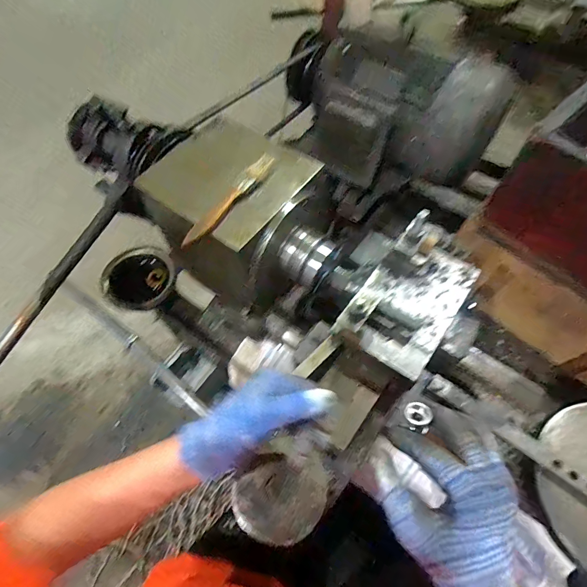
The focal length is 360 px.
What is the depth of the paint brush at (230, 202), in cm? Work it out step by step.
Edges: (182, 247), (273, 157)
Physical size across the line of sight ≈ 14.4 cm
Apparent size = √((273 - 182)² + (247 - 157)²) = 128 px
Distance = focal length · physical size / apparent size = 360 · 14.4 / 128 = 40.5 cm
